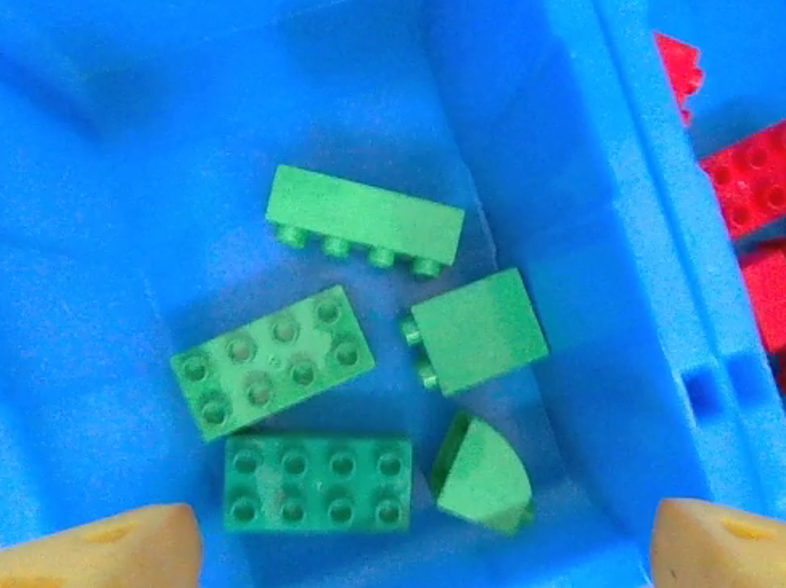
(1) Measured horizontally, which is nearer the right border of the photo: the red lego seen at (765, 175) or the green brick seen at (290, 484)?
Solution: The red lego
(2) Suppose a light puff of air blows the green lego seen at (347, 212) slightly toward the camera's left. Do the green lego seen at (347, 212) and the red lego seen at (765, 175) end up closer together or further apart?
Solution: Further apart
